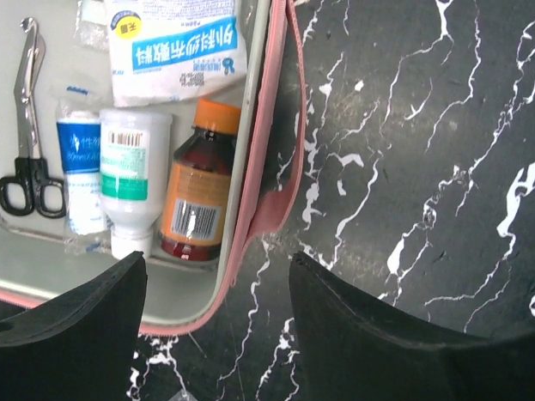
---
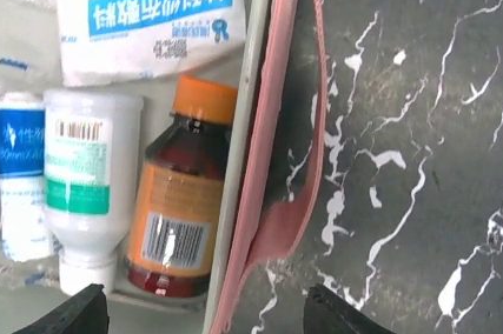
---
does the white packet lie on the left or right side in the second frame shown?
Left.
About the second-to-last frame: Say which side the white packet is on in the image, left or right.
Left.
